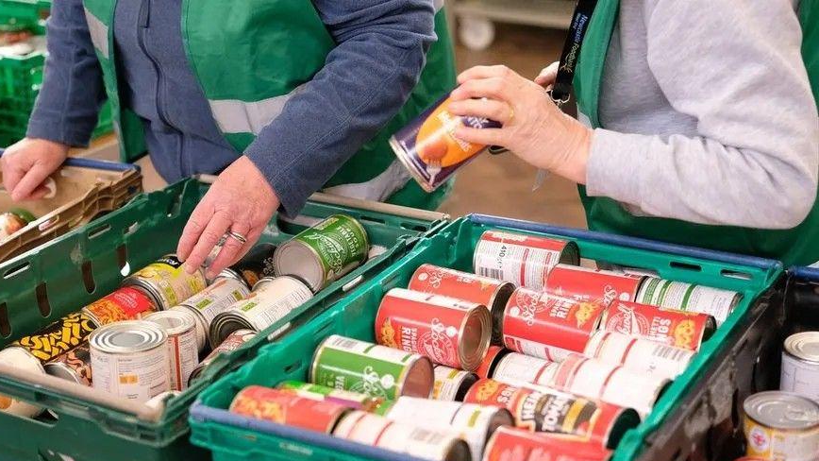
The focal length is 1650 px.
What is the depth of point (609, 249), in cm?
173.8
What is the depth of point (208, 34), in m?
1.840
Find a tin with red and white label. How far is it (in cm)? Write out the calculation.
Position in the image: (405, 438)
Edges: (339, 423), (470, 453)
Span in pixels = √((470 - 339)² + (453 - 423)²) = 134 px
Actual span ≈ 10.9 cm
Depth = focal length · actual span / span in pixels = 1650 · 10.9 / 134 = 134.2 cm
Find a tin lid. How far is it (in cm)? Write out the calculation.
Position in the image: (127, 336)
Edges: (90, 339), (166, 333)
Span in pixels = √((166 - 90)² + (339 - 333)²) = 76 px
Actual span ≈ 7.2 cm
Depth = focal length · actual span / span in pixels = 1650 · 7.2 / 76 = 156.3 cm
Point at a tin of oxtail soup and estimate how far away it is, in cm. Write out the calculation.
Position in the image: (557, 411)
Edges: (470, 390), (638, 424)
Span in pixels = √((638 - 470)² + (424 - 390)²) = 171 px
Actual span ≈ 14.4 cm
Depth = focal length · actual span / span in pixels = 1650 · 14.4 / 171 = 138.9 cm
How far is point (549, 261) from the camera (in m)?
1.685
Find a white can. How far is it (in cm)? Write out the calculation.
Position in the image: (130, 359)
Edges: (96, 329), (164, 391)
Span in pixels = √((164 - 96)² + (391 - 329)²) = 92 px
Actual span ≈ 8.4 cm
Depth = focal length · actual span / span in pixels = 1650 · 8.4 / 92 = 150.7 cm
